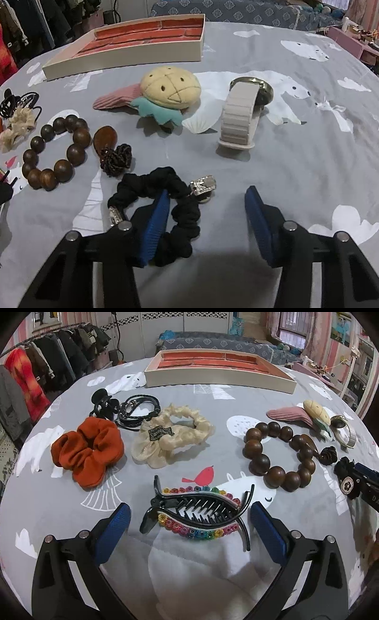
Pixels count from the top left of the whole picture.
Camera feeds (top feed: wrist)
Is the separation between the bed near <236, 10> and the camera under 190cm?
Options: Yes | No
Yes

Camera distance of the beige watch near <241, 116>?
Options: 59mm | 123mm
123mm

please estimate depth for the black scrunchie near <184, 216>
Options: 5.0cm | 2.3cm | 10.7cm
10.7cm

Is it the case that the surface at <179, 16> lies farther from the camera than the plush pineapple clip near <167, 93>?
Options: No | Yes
Yes

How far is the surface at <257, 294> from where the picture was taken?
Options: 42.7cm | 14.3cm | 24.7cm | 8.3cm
8.3cm

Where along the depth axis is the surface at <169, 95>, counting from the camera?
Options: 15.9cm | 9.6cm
15.9cm

